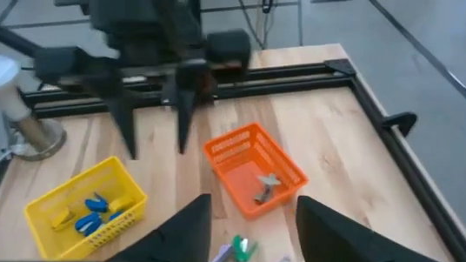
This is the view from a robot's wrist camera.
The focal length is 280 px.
Fingertips to the orange bin seen at column 246, row 156: how far?
Answer: approx. 16.7 inches
